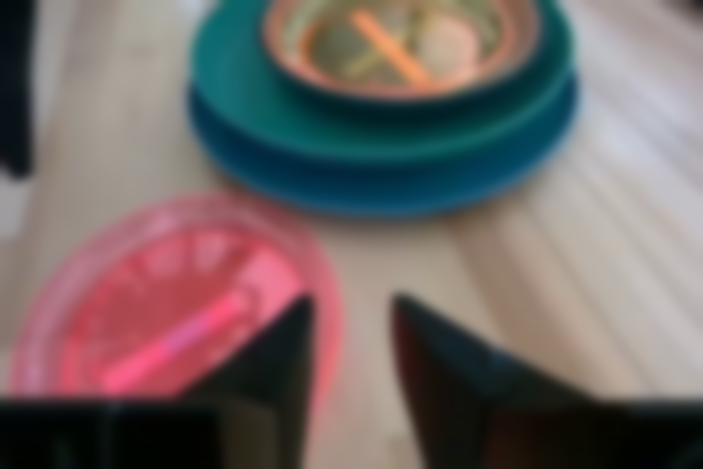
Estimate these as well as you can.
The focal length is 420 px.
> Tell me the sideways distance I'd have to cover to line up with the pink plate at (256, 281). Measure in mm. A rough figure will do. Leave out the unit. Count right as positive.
-43
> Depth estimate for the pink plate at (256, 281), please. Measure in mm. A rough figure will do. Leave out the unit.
224
